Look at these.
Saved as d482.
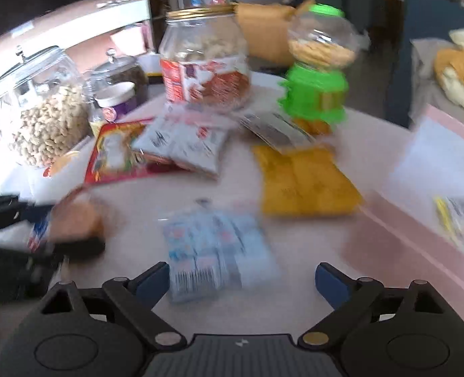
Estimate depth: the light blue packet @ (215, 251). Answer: 0.163 meters
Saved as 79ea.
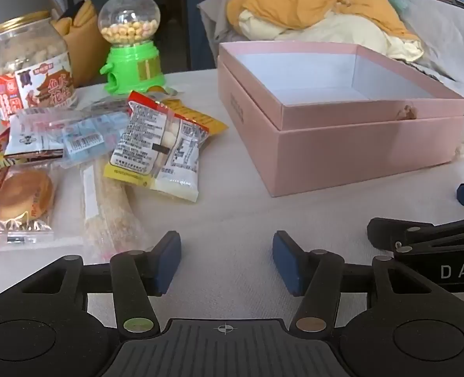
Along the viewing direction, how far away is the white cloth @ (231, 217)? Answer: 0.186 meters
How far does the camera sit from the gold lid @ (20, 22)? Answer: 0.235 meters
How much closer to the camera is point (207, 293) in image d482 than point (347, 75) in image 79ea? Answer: 0.216 meters
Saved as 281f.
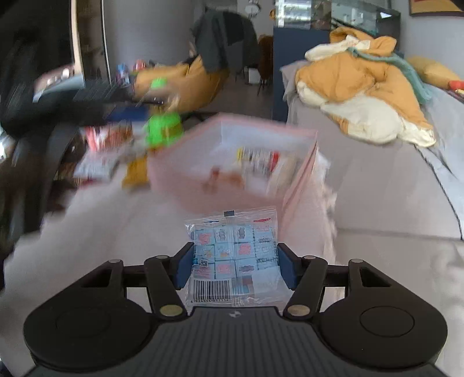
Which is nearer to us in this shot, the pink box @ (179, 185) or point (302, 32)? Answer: the pink box @ (179, 185)
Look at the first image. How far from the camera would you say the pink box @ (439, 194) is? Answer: 0.184 meters
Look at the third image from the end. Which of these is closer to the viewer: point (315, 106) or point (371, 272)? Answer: point (371, 272)
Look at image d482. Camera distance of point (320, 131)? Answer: 0.240 meters
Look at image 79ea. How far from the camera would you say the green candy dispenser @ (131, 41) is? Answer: 0.332 meters
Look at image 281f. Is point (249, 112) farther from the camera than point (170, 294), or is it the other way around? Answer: point (249, 112)
